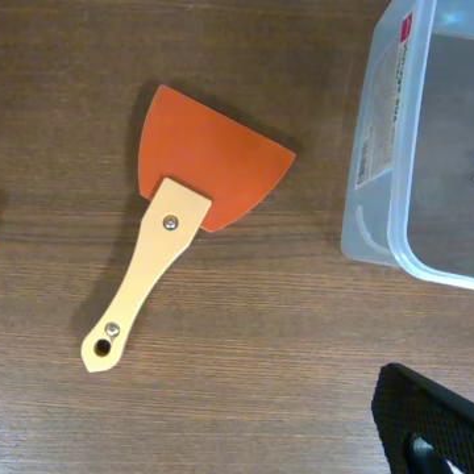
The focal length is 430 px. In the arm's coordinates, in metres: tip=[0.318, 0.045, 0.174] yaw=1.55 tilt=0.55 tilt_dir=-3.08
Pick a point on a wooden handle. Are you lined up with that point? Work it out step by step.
Wooden handle: pixel (178, 208)
Where the gripper would land: (186, 316)
Error right in the image ≈ -0.005 m
Error up in the image ≈ 0.068 m
Image right, in the arm's axes = (cos(yaw), sin(yaw)) = (cos(1.55), sin(1.55)) = (0.021, 1.000)
Image up, in the arm's axes = (-sin(yaw), cos(yaw)) = (-1.000, 0.021)
Move = error right * image right + error up * image up = -0.005 * (0.021, 1.000) + 0.068 * (-1.000, 0.021) = (-0.068, -0.004) m
Goal = tip + move = (0.318, 0.045) + (-0.068, -0.004) = (0.250, 0.041) m
Length of the move = sqrt((-0.068)^2 + (-0.004)^2) = 0.068 m
Lined up (within 0.02 m)? 0.068 >= 0.02, so no
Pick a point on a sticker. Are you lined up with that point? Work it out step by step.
Sticker: pixel (386, 92)
Where the gripper would land: (186, 316)
Error right in the image ≈ 0.103 m
Error up in the image ≈ 0.122 m
Image right, in the arm's axes = (cos(yaw), sin(yaw)) = (cos(1.55), sin(1.55)) = (0.021, 1.000)
Image up, in the arm's axes = (-sin(yaw), cos(yaw)) = (-1.000, 0.021)
Move = error right * image right + error up * image up = 0.103 * (0.021, 1.000) + 0.122 * (-1.000, 0.021) = (-0.120, 0.106) m
Goal = tip + move = (0.318, 0.045) + (-0.120, 0.106) = (0.198, 0.151) m
Length of the move = sqrt((-0.120)^2 + 0.106^2) = 0.160 m
Lined up (within 0.02 m)? 0.160 >= 0.02, so no
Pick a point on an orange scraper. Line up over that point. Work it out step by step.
Orange scraper: pixel (213, 166)
Where the gripper would land: (186, 316)
Error right in the image ≈ 0.017 m
Error up in the image ≈ 0.095 m
Image right, in the arm's axes = (cos(yaw), sin(yaw)) = (cos(1.55), sin(1.55)) = (0.021, 1.000)
Image up, in the arm's axes = (-sin(yaw), cos(yaw)) = (-1.000, 0.021)
Move = error right * image right + error up * image up = 0.017 * (0.021, 1.000) + 0.095 * (-1.000, 0.021) = (-0.095, 0.019) m
Goal = tip + move = (0.318, 0.045) + (-0.095, 0.019) = (0.223, 0.064) m
Length of the move = sqrt((-0.095)^2 + 0.019^2) = 0.097 m
Lined up to begin with (within 0.02 m)? 0.097 >= 0.02, so no
